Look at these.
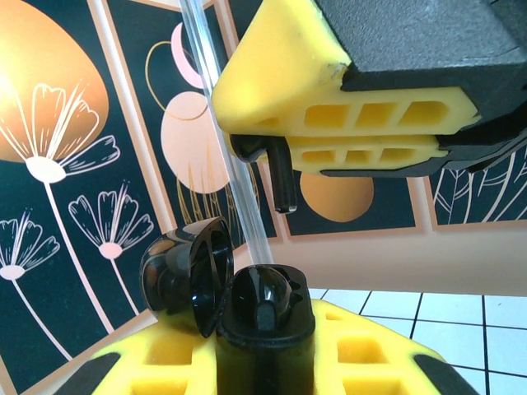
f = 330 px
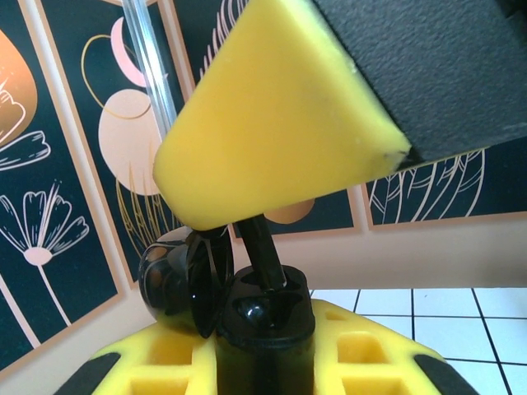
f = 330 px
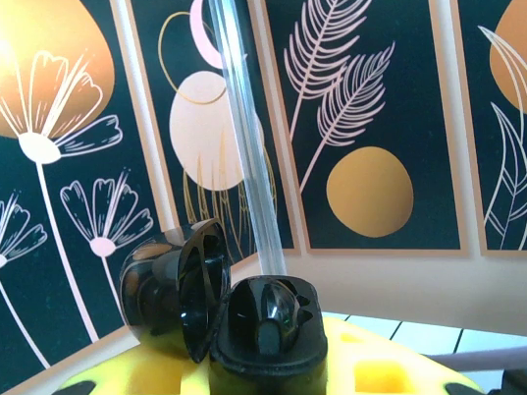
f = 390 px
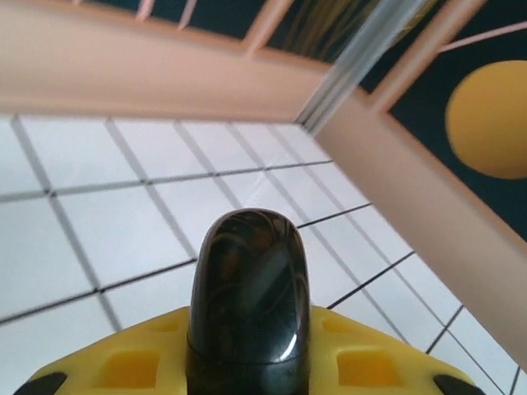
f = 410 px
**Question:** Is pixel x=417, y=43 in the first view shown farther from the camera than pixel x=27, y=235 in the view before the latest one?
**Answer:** No.

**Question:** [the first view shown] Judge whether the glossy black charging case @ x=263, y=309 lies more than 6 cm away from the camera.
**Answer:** Yes.

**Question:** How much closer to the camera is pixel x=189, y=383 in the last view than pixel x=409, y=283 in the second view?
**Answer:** 63.5 cm.

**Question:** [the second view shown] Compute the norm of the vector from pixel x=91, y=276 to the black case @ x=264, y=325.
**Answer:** 64.5 cm.

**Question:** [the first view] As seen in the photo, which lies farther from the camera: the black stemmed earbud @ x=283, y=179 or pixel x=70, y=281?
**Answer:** Pixel x=70, y=281.

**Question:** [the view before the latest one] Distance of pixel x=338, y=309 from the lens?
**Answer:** 85.4 cm.

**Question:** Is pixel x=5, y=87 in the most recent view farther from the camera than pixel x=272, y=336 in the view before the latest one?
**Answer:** Yes.

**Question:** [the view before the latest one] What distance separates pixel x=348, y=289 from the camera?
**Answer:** 83.2 cm.

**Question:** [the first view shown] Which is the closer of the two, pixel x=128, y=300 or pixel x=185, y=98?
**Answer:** Pixel x=128, y=300.

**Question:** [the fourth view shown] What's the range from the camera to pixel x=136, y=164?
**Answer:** 42.7 cm.

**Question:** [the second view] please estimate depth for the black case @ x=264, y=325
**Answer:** 6.6 cm.

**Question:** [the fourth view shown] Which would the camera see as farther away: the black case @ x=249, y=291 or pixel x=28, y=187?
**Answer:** Pixel x=28, y=187.

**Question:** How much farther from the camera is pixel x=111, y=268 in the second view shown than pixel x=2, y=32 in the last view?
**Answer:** 31.0 cm.

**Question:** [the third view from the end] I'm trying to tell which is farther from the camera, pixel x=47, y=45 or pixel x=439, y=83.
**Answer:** Pixel x=47, y=45.

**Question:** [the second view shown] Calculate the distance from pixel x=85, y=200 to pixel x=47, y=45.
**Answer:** 29.3 cm.

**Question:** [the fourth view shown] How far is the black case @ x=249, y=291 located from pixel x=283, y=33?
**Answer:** 57.5 cm.

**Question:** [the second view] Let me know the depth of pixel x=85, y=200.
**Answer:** 62.1 cm.

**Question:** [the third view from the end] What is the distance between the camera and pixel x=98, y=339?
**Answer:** 60.5 cm.

